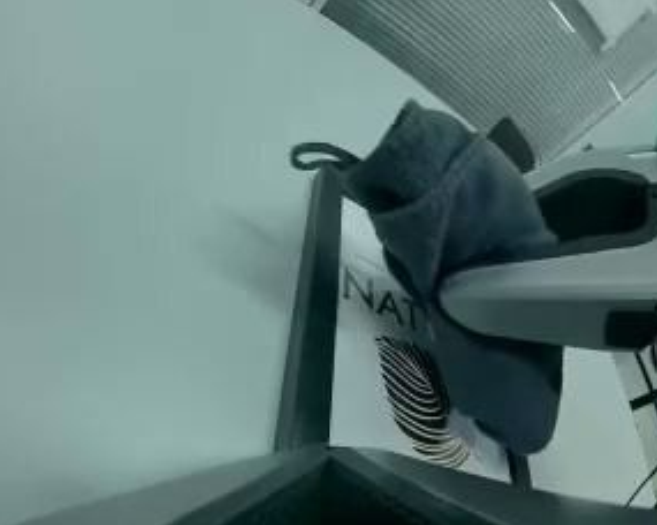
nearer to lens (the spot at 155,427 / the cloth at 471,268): The spot at 155,427
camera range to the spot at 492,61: 41.9 inches
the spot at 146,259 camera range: 4.7 inches
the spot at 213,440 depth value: 3.8 inches
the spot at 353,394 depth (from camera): 5.2 inches
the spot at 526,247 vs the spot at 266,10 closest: The spot at 526,247
